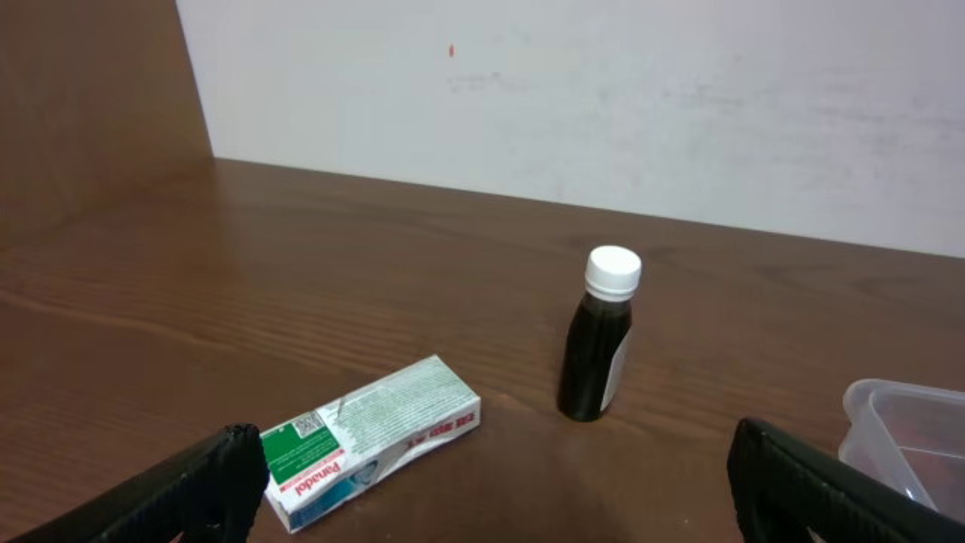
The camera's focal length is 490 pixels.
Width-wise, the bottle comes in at 34 millimeters.
